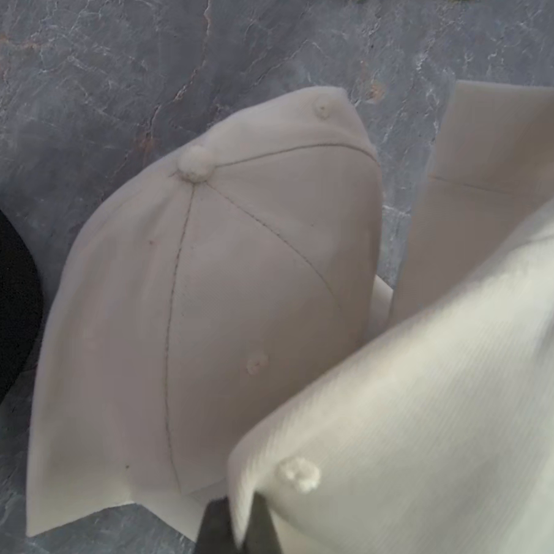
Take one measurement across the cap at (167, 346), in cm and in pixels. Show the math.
True size ~ 21.3 cm
Edge pixels: (27, 509), (361, 123)
Size in the image = sqrt((361 - 27)**2 + (509 - 123)**2) = 510 px
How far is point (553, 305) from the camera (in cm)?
7.5
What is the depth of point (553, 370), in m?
0.075
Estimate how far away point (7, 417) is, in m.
0.204
